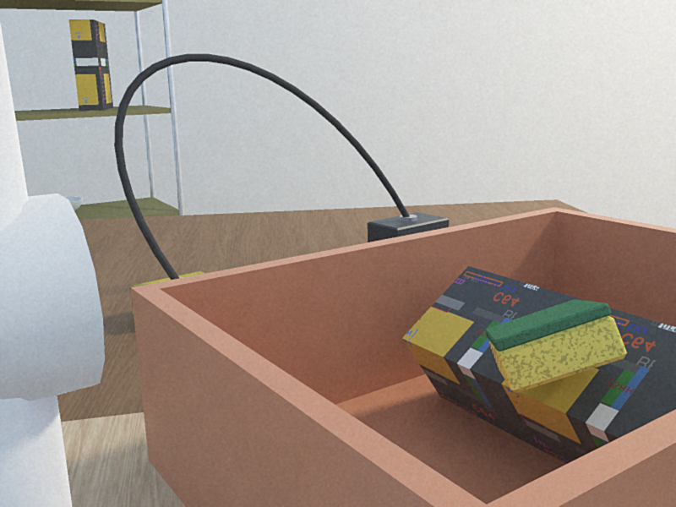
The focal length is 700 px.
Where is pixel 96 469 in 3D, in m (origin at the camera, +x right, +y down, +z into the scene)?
(-0.157, 0.140, 0.453)

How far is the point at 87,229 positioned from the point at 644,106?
2156 millimetres

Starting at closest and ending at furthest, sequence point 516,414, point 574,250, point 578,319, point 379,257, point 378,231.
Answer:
point 578,319 < point 516,414 < point 379,257 < point 574,250 < point 378,231

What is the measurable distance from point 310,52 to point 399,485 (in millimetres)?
2768

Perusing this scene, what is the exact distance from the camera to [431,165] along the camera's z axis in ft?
9.288

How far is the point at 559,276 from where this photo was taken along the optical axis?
0.640 metres

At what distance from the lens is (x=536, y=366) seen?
336mm

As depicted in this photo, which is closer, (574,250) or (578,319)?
(578,319)

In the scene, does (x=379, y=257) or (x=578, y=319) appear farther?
(x=379, y=257)

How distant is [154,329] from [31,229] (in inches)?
8.00

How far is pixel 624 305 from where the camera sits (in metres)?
0.589

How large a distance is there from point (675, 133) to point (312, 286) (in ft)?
8.137

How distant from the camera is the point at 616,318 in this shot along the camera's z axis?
1.371ft

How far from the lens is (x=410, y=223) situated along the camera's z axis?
0.910 meters

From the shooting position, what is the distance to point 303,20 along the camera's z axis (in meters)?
2.814

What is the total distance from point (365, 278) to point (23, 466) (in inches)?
12.86

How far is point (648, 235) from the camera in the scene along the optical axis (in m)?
0.560

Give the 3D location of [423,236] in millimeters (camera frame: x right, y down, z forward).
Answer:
(67, -14, 548)

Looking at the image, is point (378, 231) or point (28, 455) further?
point (378, 231)

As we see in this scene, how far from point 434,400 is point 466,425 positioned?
44 millimetres

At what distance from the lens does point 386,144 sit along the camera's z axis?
2.856m

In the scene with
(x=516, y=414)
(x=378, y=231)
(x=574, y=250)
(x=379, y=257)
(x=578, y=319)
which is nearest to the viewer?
(x=578, y=319)

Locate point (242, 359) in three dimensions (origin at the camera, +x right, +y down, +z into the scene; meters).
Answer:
(-0.044, 0.049, 0.320)
